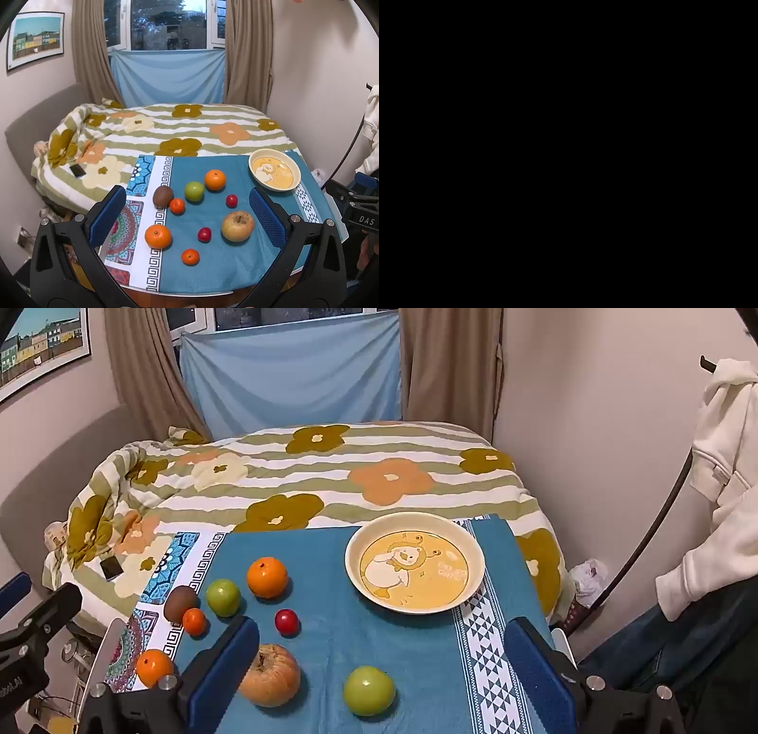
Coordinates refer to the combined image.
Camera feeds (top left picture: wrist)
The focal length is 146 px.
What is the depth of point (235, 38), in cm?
110.6
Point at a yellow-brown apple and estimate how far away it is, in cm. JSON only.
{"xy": [238, 226], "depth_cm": 24.7}
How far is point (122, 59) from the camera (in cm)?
131.8
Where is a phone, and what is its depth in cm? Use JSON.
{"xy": [77, 171], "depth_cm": 66.9}
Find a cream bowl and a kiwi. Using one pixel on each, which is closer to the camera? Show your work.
Cream bowl: pixel (274, 172), depth ≈ 43.2 cm
Kiwi: pixel (162, 195), depth ≈ 34.4 cm
Compare the depths: 34.4 < 43.2
Closer to the camera: kiwi
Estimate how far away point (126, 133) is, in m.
0.999
